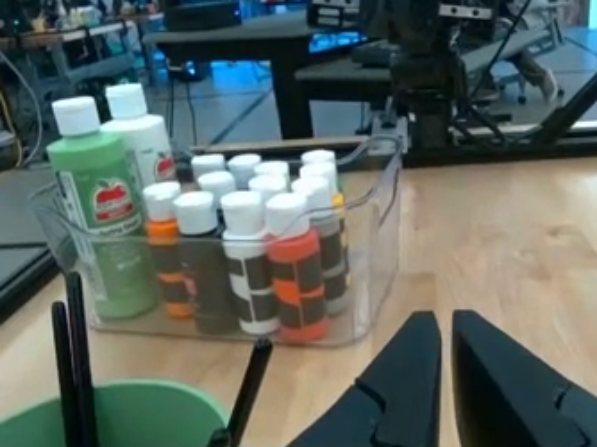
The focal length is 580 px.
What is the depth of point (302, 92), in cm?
114.6
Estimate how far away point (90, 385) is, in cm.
17.9
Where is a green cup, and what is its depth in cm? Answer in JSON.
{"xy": [159, 419], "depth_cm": 17.3}
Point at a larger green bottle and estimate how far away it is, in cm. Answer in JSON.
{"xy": [97, 177], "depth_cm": 40.0}
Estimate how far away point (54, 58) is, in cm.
378.5
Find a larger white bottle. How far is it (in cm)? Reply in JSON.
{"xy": [133, 124], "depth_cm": 44.5}
